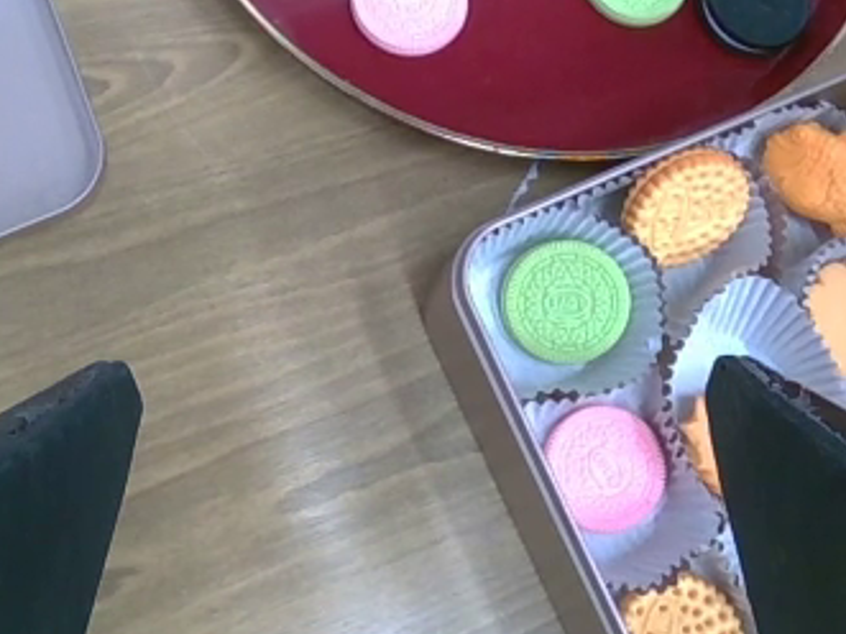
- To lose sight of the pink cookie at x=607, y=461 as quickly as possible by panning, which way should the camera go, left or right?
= left
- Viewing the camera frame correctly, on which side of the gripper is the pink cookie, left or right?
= right
